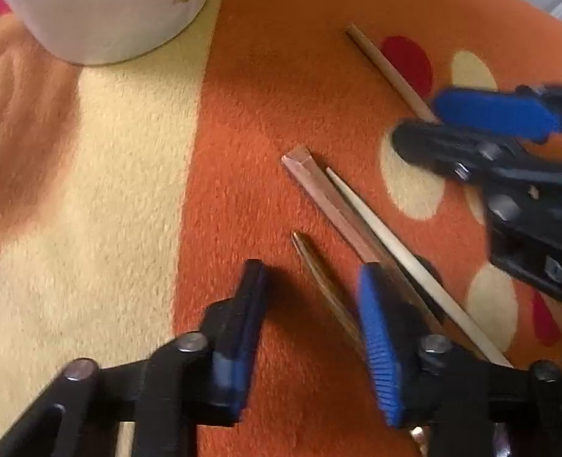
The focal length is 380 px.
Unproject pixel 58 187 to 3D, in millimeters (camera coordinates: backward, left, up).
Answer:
(-124, 84, 13)

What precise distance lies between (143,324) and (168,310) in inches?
0.41

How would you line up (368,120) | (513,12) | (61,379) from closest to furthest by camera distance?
(61,379) → (368,120) → (513,12)

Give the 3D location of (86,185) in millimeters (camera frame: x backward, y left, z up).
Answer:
(-126, 72, 14)

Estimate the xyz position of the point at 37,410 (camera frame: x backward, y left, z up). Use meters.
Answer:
(-0.060, 0.051, -0.040)

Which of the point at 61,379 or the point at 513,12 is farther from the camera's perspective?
the point at 513,12

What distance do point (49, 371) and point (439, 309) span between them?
0.15 metres

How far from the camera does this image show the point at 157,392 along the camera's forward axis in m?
0.07

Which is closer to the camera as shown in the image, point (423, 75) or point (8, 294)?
point (8, 294)

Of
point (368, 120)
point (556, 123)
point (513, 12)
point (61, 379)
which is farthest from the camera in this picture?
point (513, 12)

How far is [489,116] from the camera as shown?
134 millimetres

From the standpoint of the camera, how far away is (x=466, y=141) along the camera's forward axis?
0.11 m

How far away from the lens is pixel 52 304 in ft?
0.38

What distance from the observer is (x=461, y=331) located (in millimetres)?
136

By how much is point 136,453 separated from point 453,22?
0.23 meters

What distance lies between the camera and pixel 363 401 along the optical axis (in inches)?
4.97

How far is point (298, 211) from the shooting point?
0.14 m

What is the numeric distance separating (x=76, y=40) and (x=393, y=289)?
142mm

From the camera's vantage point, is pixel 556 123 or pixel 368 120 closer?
pixel 556 123

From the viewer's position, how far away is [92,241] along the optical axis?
0.12 m

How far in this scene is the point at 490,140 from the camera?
10.7 centimetres

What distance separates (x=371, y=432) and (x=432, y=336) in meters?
0.07

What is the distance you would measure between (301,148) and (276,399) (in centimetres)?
9.1
